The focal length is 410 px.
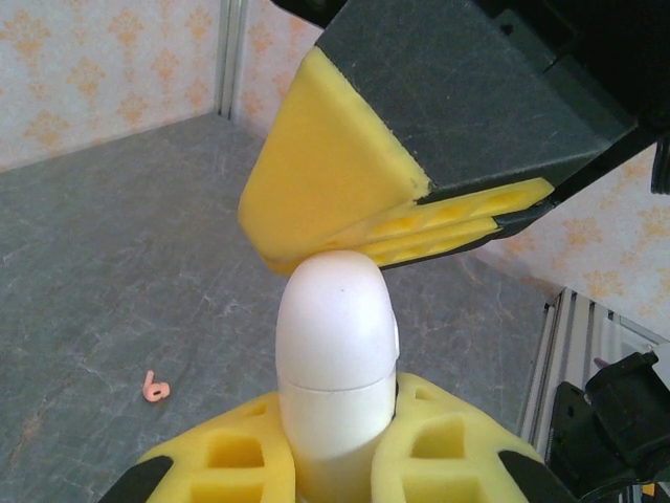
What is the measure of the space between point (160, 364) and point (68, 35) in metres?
0.46

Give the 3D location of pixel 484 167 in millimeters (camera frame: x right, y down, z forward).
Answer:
(26, -14, 68)

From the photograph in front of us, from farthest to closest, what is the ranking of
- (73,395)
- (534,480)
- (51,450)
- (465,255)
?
(465,255) > (73,395) > (51,450) > (534,480)

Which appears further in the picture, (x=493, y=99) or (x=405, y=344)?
(x=405, y=344)

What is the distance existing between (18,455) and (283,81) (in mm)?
677

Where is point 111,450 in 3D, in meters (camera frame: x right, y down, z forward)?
(-0.178, 0.161, 0.332)

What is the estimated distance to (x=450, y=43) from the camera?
7.4 cm

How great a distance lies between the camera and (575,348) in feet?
1.86

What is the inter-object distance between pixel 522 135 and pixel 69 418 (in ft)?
1.32

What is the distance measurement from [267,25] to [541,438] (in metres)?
0.76

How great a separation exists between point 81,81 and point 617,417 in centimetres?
75.6

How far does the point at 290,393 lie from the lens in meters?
0.06

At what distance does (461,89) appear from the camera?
71 millimetres

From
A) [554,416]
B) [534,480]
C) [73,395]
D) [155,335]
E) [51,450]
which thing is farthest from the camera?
[554,416]

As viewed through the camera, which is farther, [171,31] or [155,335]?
[171,31]

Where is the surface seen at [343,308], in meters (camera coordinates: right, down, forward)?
(0.002, 0.009, 0.064)

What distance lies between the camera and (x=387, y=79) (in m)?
0.07

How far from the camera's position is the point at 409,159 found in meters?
0.07

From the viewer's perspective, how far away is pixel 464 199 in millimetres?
75

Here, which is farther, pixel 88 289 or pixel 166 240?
pixel 166 240

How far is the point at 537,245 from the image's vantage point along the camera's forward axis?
667 mm

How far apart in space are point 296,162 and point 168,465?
5.4 centimetres

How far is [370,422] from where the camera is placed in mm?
64
